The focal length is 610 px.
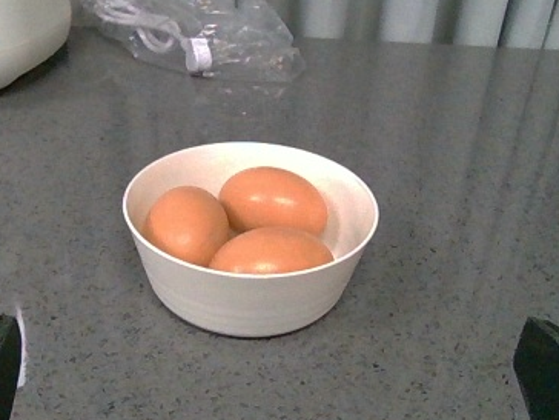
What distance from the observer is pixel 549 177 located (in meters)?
0.428

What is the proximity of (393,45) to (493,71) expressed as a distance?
4.39 inches

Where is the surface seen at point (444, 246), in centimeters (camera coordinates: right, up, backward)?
(8.9, -2.0, -34.7)

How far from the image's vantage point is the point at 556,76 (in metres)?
0.614

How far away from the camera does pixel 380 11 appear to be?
702mm

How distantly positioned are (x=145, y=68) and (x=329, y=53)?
197 mm

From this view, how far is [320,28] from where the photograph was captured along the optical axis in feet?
2.278

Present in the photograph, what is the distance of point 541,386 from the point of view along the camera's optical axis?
10.0 cm

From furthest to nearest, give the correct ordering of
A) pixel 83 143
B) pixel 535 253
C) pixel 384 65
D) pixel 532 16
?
pixel 532 16
pixel 384 65
pixel 83 143
pixel 535 253

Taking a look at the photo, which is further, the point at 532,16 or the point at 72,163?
the point at 532,16

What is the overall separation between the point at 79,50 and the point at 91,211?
31.2 centimetres

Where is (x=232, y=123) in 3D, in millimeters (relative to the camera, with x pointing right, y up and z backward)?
(-37, 67, -474)

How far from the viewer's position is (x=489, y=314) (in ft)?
0.988

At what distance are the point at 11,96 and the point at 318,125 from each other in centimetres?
25.6

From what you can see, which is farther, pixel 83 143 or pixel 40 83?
pixel 40 83

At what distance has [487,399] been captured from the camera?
25.6 cm

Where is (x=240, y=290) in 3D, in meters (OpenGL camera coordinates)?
(-0.016, -0.032, -0.243)

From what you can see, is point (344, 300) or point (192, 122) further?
point (192, 122)

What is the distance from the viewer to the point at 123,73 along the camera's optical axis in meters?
0.552

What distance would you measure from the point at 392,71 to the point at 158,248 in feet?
1.299

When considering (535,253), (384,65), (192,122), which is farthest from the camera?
(384,65)

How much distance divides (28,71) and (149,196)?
1.051 feet

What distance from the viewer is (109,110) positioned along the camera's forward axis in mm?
478
